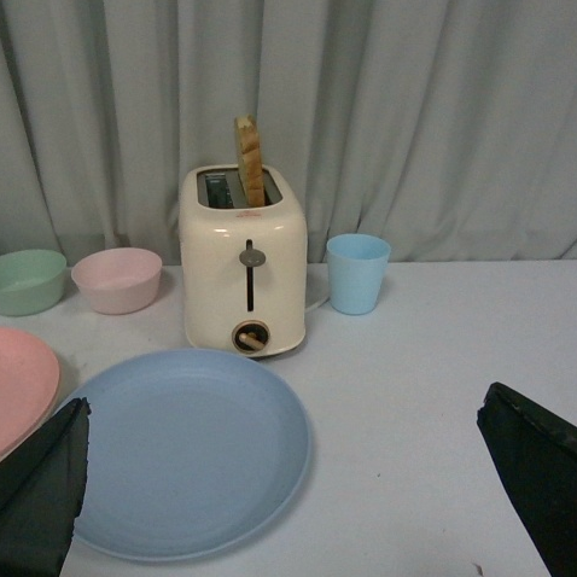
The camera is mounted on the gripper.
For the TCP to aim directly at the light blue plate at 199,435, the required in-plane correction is 3.3 cm to the left and 25.7 cm down.
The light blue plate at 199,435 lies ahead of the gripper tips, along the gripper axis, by 23.4 cm.
